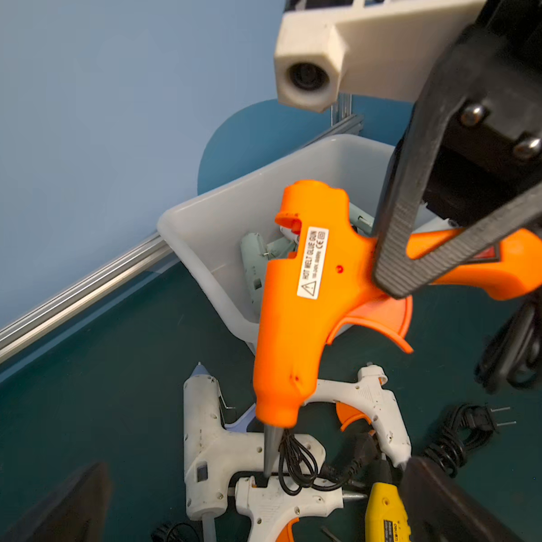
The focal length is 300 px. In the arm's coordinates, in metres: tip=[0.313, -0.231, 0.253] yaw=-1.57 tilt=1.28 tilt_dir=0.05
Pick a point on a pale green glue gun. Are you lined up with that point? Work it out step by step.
Pale green glue gun: pixel (254, 263)
Spot straight below the gripper: below the image
Gap right in the image ~ -0.036 m
Gap up in the image ~ 0.308 m
Image right, in the arm's axes = (cos(yaw), sin(yaw)) = (cos(-1.57), sin(-1.57)) = (0.001, -1.000)
Image up, in the arm's axes = (-sin(yaw), cos(yaw)) = (1.000, 0.001)
Move = gap right * image right + gap up * image up = -0.036 * (0.001, -1.000) + 0.308 * (1.000, 0.001) = (0.308, 0.036) m
New position = tip + move = (0.313, -0.231) + (0.308, 0.036) = (0.621, -0.195) m
Distance to move = sqrt(0.308**2 + 0.036**2) = 0.310 m
Lined up (within 0.02 m)? 0.310 >= 0.02, so no
